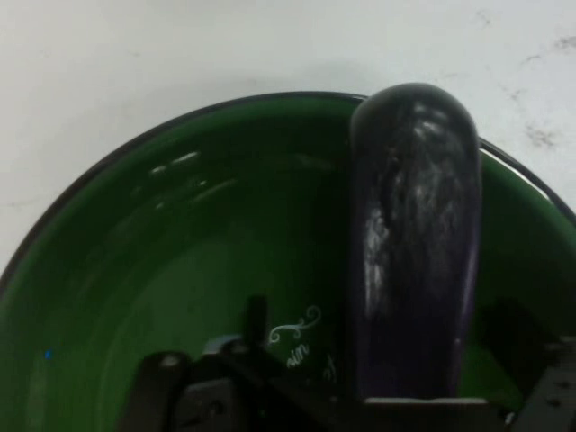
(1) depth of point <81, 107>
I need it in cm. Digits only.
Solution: 23.5
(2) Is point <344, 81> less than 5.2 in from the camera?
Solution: Nope.
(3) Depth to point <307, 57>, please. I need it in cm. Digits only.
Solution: 23.1
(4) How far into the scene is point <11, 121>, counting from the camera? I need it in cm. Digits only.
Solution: 23.7
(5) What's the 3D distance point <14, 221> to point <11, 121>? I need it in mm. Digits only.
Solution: 44
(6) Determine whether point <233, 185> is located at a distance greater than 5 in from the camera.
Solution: Yep.
